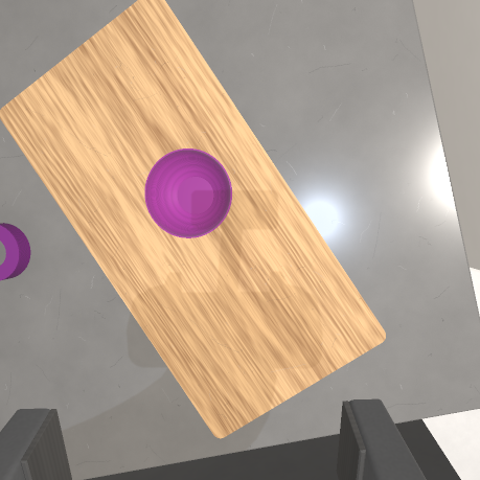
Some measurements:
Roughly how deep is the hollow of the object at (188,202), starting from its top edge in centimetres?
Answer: 3 centimetres
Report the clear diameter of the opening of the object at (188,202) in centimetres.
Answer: 8 centimetres
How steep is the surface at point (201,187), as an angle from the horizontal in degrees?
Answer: 0°
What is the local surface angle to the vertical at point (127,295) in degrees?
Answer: 90°
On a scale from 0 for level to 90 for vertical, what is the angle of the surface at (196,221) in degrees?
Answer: 40°
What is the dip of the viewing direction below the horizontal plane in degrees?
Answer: 82°
